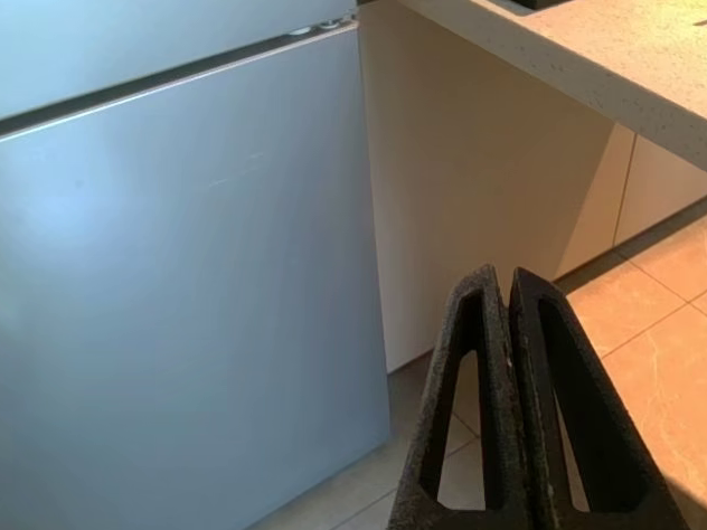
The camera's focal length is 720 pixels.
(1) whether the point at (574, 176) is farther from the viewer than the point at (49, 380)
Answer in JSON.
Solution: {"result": true}
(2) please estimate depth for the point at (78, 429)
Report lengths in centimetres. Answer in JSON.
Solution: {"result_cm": 89.4}
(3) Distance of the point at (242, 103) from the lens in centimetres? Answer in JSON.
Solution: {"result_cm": 77.9}
